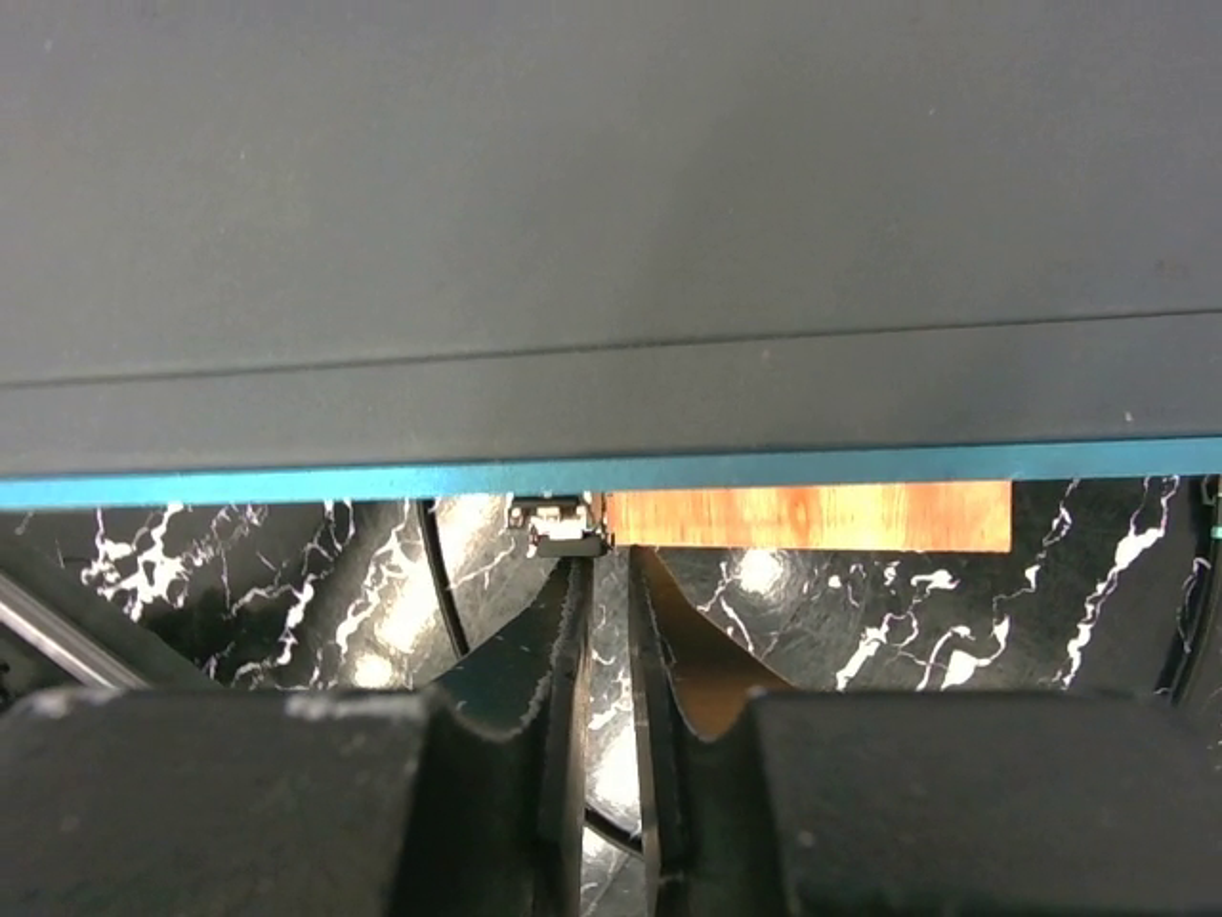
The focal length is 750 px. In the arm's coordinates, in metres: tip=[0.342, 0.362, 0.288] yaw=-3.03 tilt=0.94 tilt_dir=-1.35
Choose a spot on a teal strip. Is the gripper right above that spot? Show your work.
Teal strip: at (1121, 457)
Going straight down, the gripper lands at: (686, 530)
Offset right in the picture: about 0.074 m
Offset up in the picture: about 0.017 m
Picture right, in the arm's axes = (cos(yaw), sin(yaw)) = (cos(-3.03), sin(-3.03)) = (-0.994, -0.111)
Picture up, in the arm's axes = (-sin(yaw), cos(yaw)) = (0.111, -0.994)
Move = offset right * picture right + offset up * picture up = 0.074 * (-0.994, -0.111) + 0.017 * (0.111, -0.994) = (-0.072, -0.025) m
New position = tip + move = (0.342, 0.362) + (-0.072, -0.025) = (0.270, 0.337) m
Length of the move = sqrt((-0.072)^2 + (-0.025)^2) = 0.076 m
Lined up (within 0.02 m)? 0.076 >= 0.02, so no
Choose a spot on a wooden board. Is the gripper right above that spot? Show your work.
Wooden board: at (965, 514)
Going straight down, the gripper lands at: (686, 530)
Offset right in the picture: about 0.146 m
Offset up in the picture: about 0.008 m
Picture right, in the arm's axes = (cos(yaw), sin(yaw)) = (cos(-3.03), sin(-3.03)) = (-0.994, -0.111)
Picture up, in the arm's axes = (-sin(yaw), cos(yaw)) = (0.111, -0.994)
Move = offset right * picture right + offset up * picture up = 0.146 * (-0.994, -0.111) + 0.008 * (0.111, -0.994) = (-0.144, -0.024) m
New position = tip + move = (0.342, 0.362) + (-0.144, -0.024) = (0.198, 0.338) m
Length of the move = sqrt((-0.144)^2 + (-0.024)^2) = 0.146 m
Lined up (within 0.02 m)? 0.146 >= 0.02, so no
